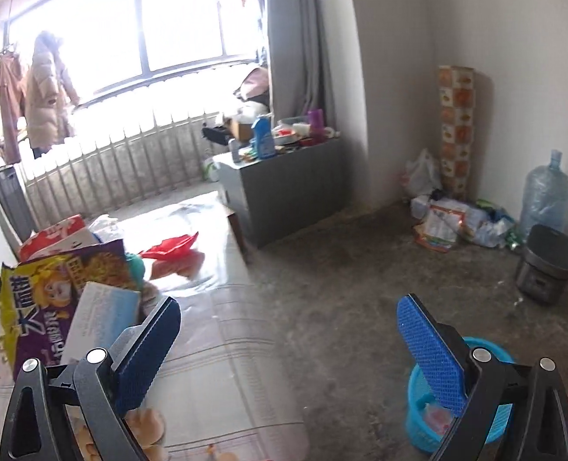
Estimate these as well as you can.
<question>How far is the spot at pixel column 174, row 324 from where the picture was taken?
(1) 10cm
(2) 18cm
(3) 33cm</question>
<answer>(1)</answer>
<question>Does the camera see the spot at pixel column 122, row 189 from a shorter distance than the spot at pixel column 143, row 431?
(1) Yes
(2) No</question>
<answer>(2)</answer>
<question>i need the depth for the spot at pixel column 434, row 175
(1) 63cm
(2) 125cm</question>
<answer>(2)</answer>
